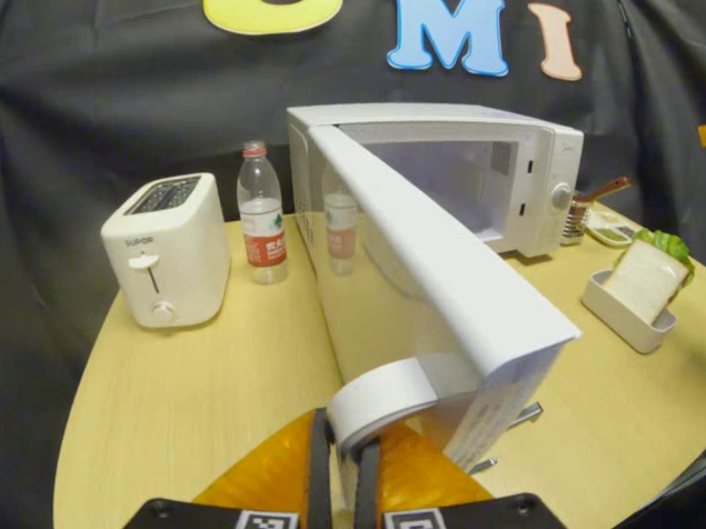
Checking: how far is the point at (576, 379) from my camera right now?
35.3 centimeters
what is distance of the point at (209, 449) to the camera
28.2 centimeters
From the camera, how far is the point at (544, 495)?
22.4 centimeters
